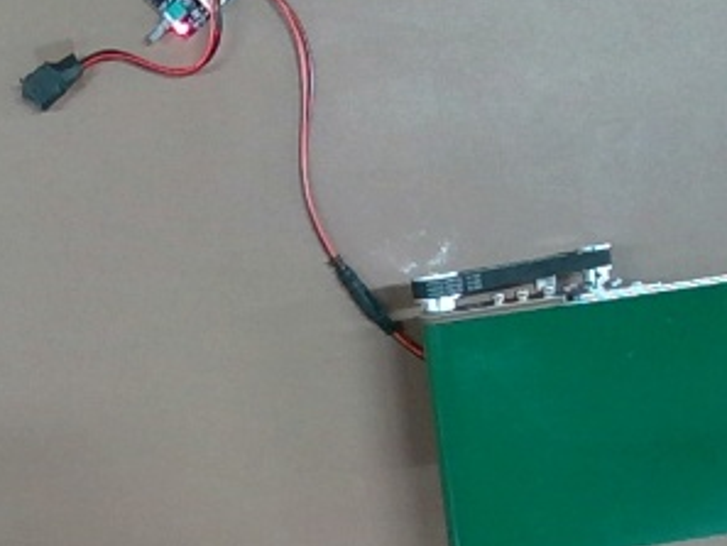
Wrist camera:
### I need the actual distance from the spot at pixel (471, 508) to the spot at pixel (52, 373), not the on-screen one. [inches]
10.7

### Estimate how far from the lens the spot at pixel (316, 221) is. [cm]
60.0

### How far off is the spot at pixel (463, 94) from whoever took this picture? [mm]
609

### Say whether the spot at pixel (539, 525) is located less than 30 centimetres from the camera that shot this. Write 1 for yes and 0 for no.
0

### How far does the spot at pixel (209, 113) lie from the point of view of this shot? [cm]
58.8

